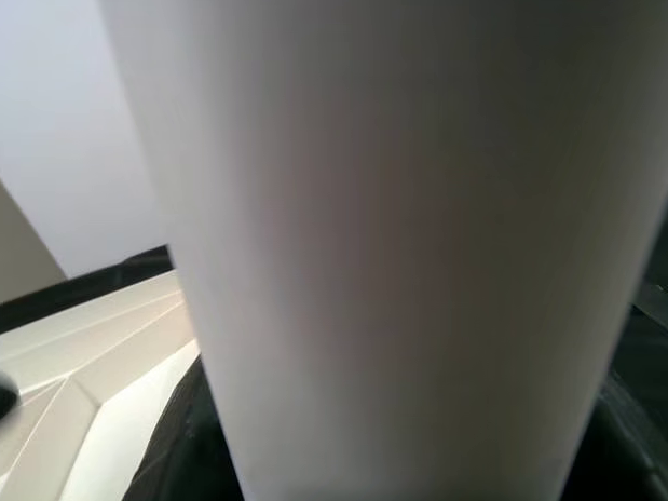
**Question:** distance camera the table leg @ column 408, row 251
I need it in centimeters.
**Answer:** 4 centimeters

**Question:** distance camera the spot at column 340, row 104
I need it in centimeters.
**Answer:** 4 centimeters

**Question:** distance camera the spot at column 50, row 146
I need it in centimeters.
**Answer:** 50 centimeters

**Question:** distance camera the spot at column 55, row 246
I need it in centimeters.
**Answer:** 54 centimeters

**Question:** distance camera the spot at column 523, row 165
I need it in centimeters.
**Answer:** 4 centimeters

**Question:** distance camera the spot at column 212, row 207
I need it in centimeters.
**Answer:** 5 centimeters

